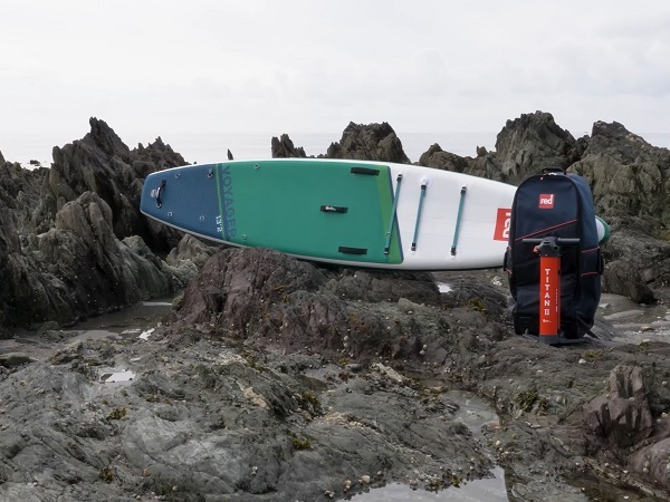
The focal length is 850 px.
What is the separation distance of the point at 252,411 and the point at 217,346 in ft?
9.33

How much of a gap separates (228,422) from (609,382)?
279 cm

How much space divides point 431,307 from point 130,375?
139 inches

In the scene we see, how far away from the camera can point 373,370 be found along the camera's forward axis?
800 cm

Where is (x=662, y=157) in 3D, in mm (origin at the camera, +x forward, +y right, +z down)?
(26777, 10476, -2981)

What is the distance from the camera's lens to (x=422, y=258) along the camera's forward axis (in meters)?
10.7

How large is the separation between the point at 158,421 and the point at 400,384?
8.58ft

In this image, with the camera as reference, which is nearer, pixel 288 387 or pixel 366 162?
pixel 288 387

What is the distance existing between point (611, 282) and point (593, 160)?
10487 mm

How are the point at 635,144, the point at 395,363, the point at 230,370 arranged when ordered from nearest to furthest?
the point at 230,370 < the point at 395,363 < the point at 635,144

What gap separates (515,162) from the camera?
25.4 meters

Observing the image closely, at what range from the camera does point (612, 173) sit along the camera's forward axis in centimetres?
2007

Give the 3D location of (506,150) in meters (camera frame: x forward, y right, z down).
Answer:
(29.36, 5.98, -3.53)

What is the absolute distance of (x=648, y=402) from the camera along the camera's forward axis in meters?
5.88

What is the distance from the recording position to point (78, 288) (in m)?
12.0

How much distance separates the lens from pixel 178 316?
10.4m

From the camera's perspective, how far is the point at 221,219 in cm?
1194

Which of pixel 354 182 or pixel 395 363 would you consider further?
pixel 354 182

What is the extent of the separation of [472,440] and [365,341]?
2502 millimetres

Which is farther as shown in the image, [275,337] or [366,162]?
[366,162]

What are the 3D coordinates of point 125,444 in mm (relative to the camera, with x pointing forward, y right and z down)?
(5434, -1336, 1237)

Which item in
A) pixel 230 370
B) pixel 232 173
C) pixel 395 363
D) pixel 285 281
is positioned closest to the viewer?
pixel 230 370

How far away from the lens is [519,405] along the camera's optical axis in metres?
6.94
